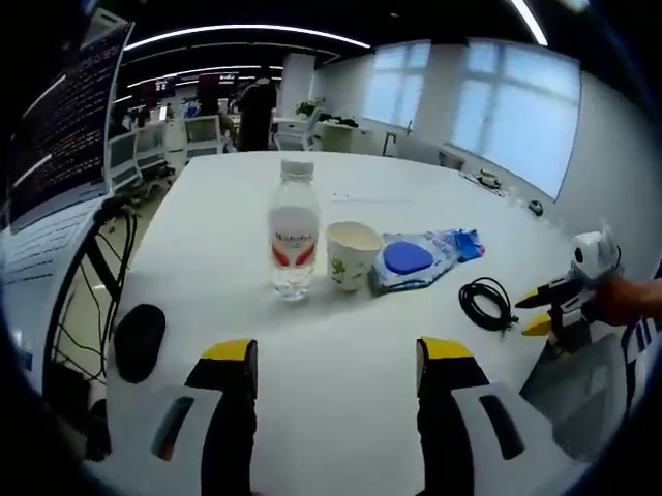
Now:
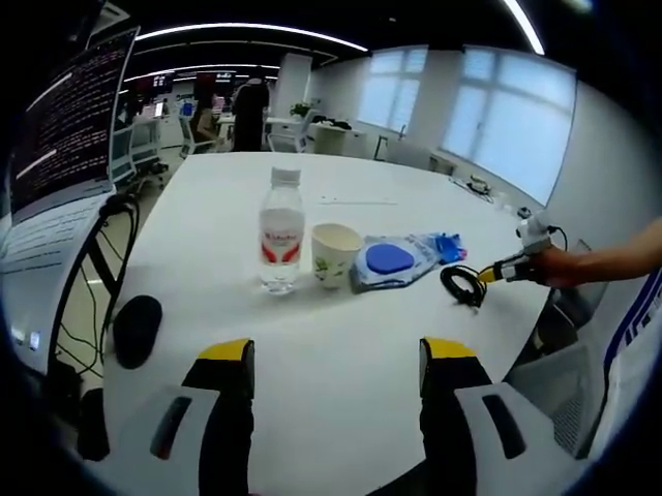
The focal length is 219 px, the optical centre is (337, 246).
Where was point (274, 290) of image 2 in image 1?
[287, 296]
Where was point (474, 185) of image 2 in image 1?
[484, 179]
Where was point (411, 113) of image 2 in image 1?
[416, 108]
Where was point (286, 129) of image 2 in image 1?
[292, 128]
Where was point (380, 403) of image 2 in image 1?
[404, 415]
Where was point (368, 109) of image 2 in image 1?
[374, 105]
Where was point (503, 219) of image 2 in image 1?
[516, 214]
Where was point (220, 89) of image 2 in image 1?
[224, 91]
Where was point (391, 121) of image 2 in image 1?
[397, 117]
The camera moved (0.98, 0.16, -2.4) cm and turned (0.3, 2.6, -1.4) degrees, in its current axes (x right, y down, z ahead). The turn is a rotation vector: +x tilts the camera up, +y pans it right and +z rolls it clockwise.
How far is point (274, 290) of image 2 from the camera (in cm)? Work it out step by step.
In image 1: (287, 296)
Lens distortion: small
Without the rotation = (287, 296) rotated by (-0.3, -2.6, 1.4) degrees = (275, 296)
Disparity in y = 296 - 290 = 6 px, too small to triangulate
Estimated depth ≈ 29.1 cm
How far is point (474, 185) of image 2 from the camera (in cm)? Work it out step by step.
In image 1: (484, 179)
Lens distortion: too large to triangulate
Estimated depth ≈ 144.2 cm
